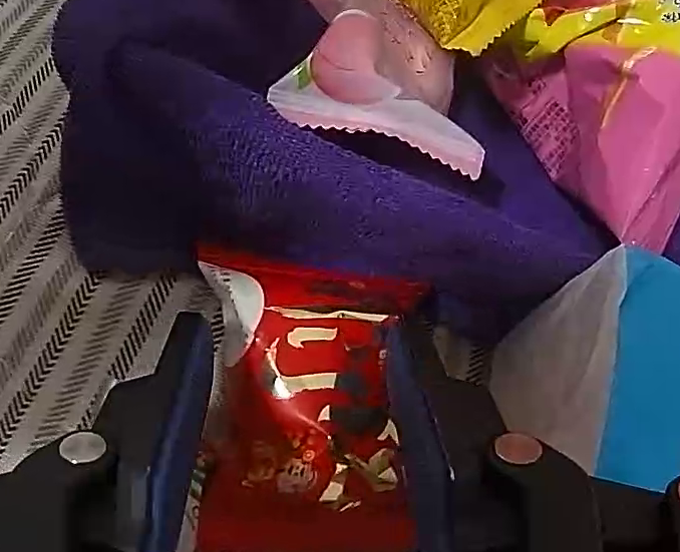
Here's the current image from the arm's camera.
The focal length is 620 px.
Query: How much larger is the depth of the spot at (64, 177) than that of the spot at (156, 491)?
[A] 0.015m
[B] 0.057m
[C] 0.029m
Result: [B]
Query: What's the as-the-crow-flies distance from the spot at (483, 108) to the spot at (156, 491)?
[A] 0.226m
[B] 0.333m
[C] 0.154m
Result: [C]
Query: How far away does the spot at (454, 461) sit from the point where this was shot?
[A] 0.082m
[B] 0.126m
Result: [A]
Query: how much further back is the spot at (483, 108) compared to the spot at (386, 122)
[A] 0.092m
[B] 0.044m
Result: [B]
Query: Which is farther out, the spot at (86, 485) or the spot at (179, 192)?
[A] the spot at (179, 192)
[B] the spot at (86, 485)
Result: [A]
